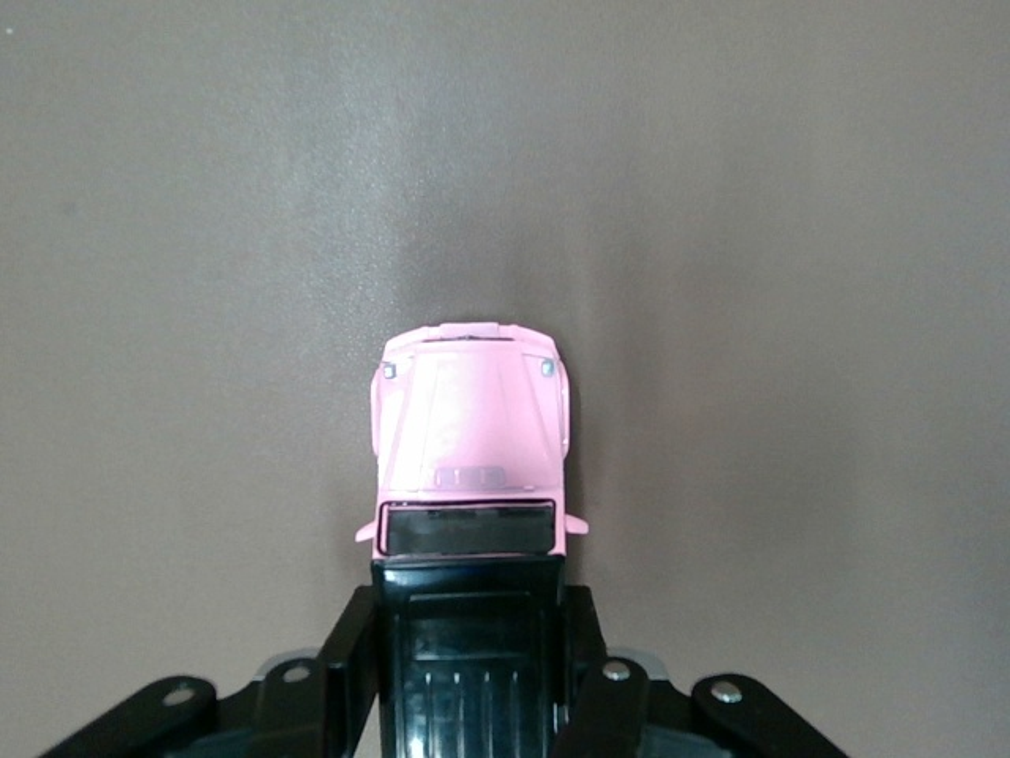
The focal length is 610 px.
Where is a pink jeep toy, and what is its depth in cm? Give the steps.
Position in the image: (467, 395)
Edge pixels: (468, 324), (472, 555)
Apparent span = √((472 − 468)² + (555 − 324)²) = 231 px
Real span ≈ 5.6 cm
Depth = focal length × real span ÷ apparent span = 610 × 5.6 ÷ 231 = 14.8 cm
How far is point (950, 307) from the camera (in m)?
0.173
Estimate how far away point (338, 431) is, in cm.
17.6
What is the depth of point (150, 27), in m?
0.161
